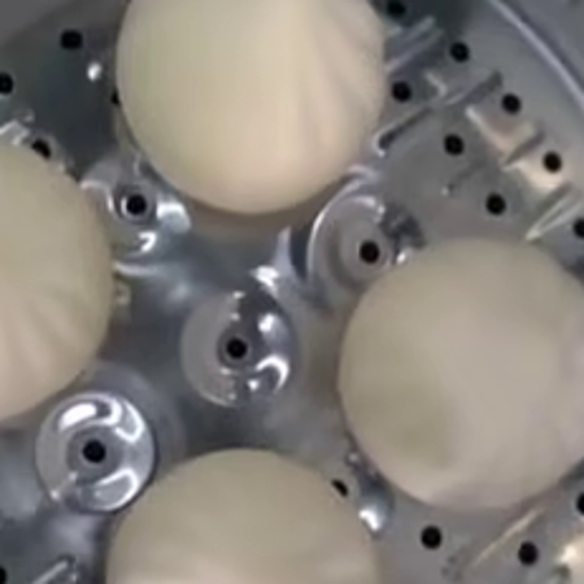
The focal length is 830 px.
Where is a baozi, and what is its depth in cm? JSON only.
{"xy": [243, 570], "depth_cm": 19.2}
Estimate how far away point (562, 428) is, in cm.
21.1
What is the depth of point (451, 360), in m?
0.208
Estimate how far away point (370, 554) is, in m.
0.211
